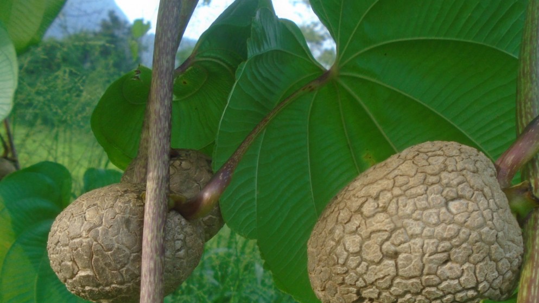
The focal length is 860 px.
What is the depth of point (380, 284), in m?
0.323
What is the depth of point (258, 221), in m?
0.451
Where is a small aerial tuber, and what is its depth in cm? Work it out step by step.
Position in the image: (417, 243)
Edges: (317, 296), (505, 196)
Apparent size = sqrt((505 - 317)**2 + (296 - 196)**2) = 213 px
True size ~ 8.0 cm
Depth = focal length * true size / apparent size = 860 * 8.0 / 213 = 32.3 cm
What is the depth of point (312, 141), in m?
0.457
